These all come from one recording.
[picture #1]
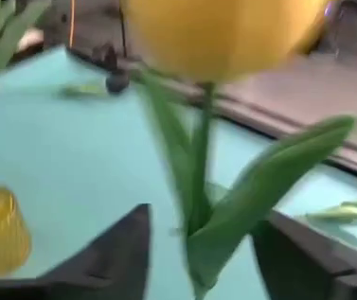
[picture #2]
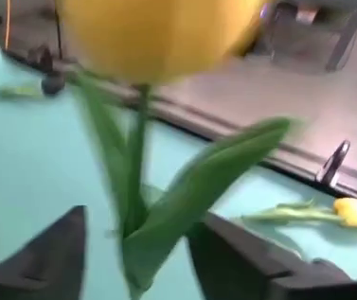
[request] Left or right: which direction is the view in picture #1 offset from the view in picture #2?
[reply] Left.
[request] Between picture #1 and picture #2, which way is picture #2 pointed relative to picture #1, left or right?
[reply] Right.
